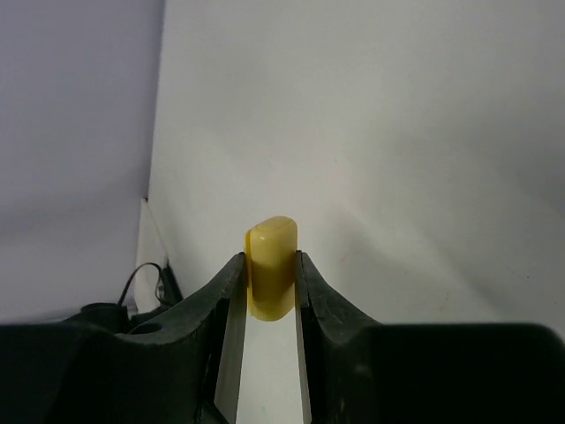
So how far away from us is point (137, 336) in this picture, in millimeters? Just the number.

62

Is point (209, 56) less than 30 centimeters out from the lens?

No.

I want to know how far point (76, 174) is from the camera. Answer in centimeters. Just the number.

59

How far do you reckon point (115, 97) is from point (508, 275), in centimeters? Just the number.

59

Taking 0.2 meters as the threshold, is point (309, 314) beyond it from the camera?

No.

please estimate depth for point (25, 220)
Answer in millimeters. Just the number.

596

